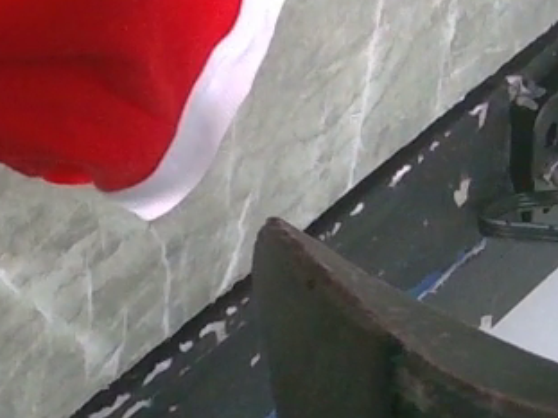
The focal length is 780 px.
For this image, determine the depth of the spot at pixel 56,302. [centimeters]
It's 19.0 cm away.
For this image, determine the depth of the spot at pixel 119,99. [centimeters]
It's 14.5 cm away.
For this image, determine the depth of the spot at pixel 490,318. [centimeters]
It's 36.4 cm away.
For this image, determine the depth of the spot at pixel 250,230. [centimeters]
It's 23.1 cm away.
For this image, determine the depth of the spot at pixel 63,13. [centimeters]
It's 12.7 cm away.
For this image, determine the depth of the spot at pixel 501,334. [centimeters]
It's 38.3 cm away.
